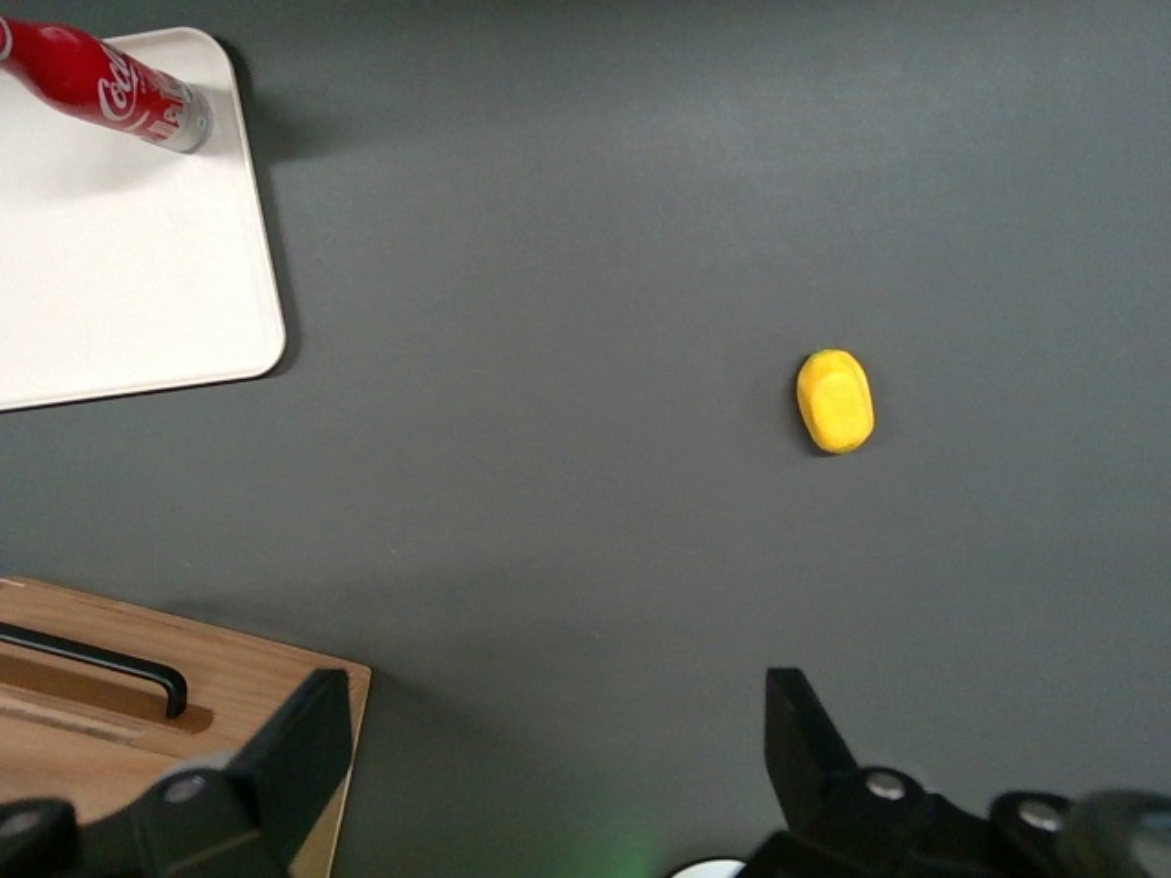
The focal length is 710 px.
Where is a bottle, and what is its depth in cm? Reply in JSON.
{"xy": [79, 74], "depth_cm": 42.4}
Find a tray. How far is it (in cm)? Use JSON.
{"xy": [136, 264], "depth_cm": 57.2}
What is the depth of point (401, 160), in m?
0.552
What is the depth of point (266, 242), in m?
0.565
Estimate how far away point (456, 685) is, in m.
0.630
